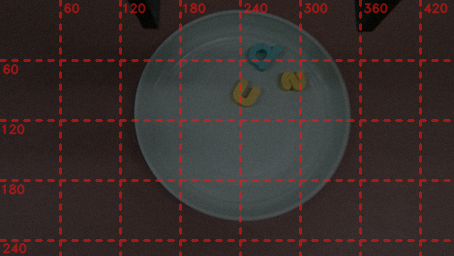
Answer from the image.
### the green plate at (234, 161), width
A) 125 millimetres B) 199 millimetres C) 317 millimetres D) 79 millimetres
B

